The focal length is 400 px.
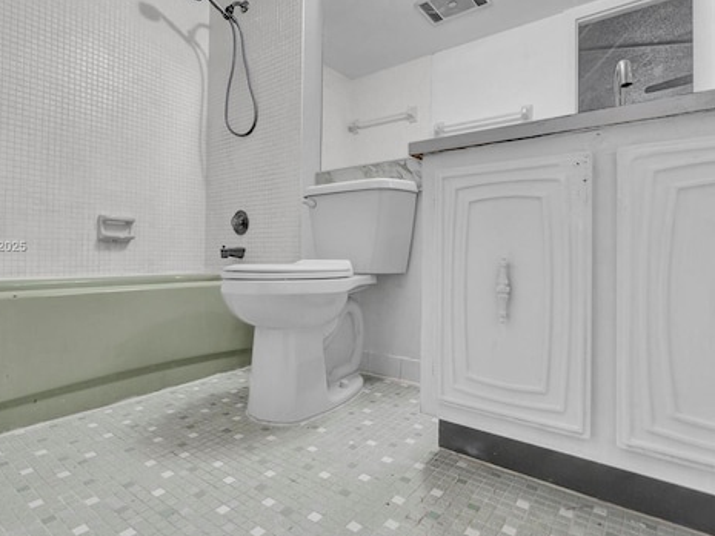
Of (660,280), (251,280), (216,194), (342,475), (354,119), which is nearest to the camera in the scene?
(660,280)

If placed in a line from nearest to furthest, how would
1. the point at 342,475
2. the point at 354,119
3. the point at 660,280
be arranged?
the point at 660,280
the point at 342,475
the point at 354,119

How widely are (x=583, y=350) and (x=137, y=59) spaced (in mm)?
2362

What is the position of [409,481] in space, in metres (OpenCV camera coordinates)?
(0.11, 0.48, 0.94)

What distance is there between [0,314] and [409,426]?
1.22 m

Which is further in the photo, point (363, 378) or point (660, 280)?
point (363, 378)

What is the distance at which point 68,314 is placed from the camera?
118 cm

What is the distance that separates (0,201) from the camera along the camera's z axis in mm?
1535

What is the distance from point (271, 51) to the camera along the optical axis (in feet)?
6.64

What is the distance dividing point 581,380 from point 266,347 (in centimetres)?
82

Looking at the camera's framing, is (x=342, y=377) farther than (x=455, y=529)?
Yes

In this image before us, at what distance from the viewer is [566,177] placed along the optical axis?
0.83m

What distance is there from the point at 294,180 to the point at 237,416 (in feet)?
3.74

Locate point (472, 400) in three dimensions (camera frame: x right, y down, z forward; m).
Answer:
(0.26, 0.30, 0.96)

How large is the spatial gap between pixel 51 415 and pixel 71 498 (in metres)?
0.48

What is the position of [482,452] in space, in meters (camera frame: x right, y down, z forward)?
(0.30, 0.45, 1.05)

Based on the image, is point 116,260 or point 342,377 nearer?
point 342,377

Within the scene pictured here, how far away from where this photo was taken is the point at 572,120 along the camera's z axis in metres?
0.82

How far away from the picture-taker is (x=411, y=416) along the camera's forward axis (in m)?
1.31

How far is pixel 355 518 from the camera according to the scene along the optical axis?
799 mm

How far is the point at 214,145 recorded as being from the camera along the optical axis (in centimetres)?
230

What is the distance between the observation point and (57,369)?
1158 mm

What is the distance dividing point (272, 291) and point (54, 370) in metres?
0.72
